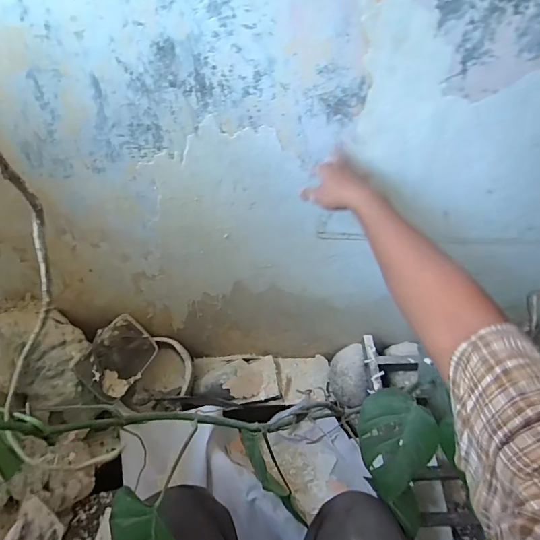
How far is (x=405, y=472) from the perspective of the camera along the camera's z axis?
70.3 cm

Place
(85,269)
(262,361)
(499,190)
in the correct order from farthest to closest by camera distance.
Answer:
(262,361) > (85,269) > (499,190)

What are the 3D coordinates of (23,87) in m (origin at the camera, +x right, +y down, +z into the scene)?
(-0.384, -0.284, 0.615)

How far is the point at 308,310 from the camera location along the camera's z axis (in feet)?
3.386

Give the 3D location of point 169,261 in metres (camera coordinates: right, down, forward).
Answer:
(-0.225, -0.019, 0.883)

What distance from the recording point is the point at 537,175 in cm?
78.7

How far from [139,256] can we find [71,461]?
451 mm

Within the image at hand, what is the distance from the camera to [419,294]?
1.437 feet

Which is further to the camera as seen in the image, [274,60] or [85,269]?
[85,269]

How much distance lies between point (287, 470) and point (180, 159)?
0.820m

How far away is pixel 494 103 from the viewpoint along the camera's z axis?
669mm

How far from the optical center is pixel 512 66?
0.624m

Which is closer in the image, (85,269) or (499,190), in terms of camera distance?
(499,190)

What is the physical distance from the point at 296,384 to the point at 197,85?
2.618 feet

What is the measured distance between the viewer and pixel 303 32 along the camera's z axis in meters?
0.575

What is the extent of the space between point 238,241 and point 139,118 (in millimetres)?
312

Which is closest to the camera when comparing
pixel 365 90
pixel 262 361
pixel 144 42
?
pixel 144 42

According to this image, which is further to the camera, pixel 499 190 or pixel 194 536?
pixel 499 190

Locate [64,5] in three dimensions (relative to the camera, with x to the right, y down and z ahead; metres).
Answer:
(-0.281, -0.363, 0.540)

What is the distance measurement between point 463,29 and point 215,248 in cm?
57.8

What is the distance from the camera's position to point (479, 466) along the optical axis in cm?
29.6

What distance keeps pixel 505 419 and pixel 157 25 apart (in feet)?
2.064

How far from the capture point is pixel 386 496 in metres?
0.732
